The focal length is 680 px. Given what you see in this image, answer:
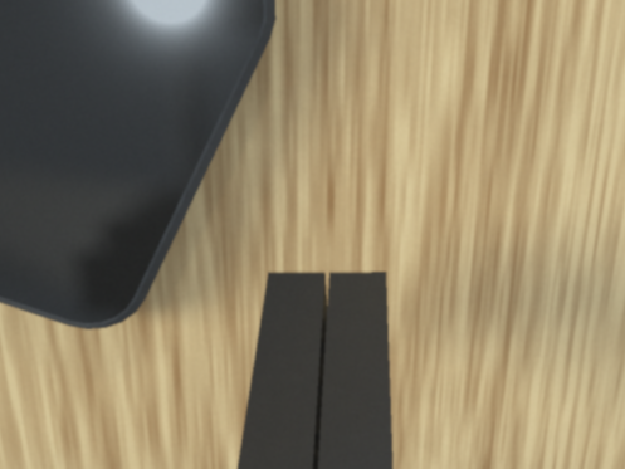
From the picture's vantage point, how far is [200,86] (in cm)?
10.9

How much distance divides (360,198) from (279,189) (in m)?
0.015

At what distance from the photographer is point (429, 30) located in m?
0.119

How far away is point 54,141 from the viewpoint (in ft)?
0.360

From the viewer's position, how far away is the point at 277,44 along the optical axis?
0.117 meters

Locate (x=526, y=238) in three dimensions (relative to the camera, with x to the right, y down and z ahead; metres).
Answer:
(0.044, 0.001, 0.135)

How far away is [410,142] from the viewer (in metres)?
0.125

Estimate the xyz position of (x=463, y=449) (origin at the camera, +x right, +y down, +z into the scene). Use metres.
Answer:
(0.034, 0.049, 0.151)

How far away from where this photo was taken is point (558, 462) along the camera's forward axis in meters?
0.156

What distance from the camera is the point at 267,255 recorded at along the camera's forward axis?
12.9cm

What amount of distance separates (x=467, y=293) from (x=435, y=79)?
0.044 m

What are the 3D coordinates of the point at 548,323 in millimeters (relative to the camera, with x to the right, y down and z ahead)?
(51, 19, 143)

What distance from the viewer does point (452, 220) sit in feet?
0.432

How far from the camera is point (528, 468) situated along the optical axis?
6.12 inches
